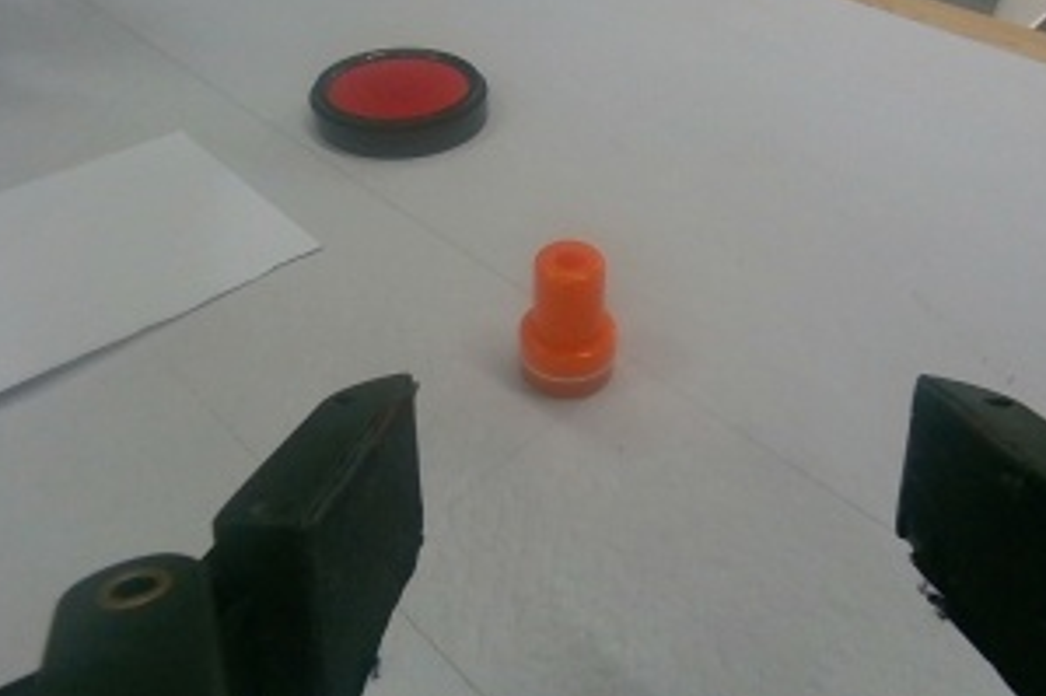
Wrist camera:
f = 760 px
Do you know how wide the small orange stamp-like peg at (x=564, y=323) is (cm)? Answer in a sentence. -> The width across the small orange stamp-like peg at (x=564, y=323) works out to 2.3 cm.
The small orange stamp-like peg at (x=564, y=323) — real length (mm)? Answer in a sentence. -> The span of the small orange stamp-like peg at (x=564, y=323) along its longest direction is 40 mm.
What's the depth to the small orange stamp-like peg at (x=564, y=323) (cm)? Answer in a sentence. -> The z-distance from the camera to the small orange stamp-like peg at (x=564, y=323) is 19.1 cm.
